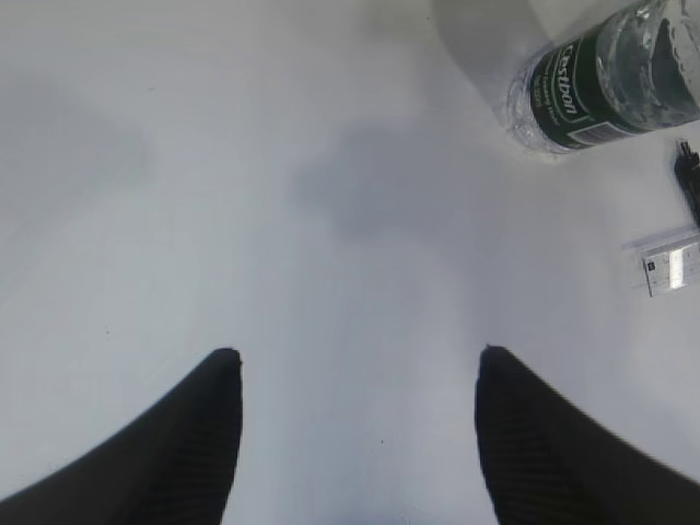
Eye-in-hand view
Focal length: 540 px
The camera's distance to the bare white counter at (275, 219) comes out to 29.8cm.
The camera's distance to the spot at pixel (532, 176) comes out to 33.6cm.
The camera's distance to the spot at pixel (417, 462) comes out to 31.7cm.
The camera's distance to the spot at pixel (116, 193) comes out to 27.8cm.
